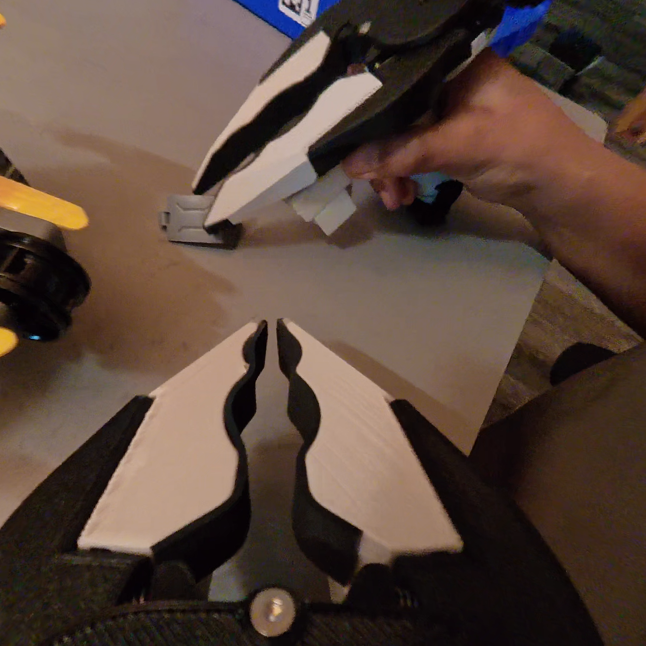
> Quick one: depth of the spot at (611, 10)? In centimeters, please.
Around 367.7 cm.
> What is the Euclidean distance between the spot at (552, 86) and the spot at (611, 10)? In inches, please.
Around 71.8 in.
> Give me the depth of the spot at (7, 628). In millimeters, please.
Around 44 mm.
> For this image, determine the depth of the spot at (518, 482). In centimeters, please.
Around 19.9 cm.
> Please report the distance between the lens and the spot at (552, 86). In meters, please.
Around 2.567 m.
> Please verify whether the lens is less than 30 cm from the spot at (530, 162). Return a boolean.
True
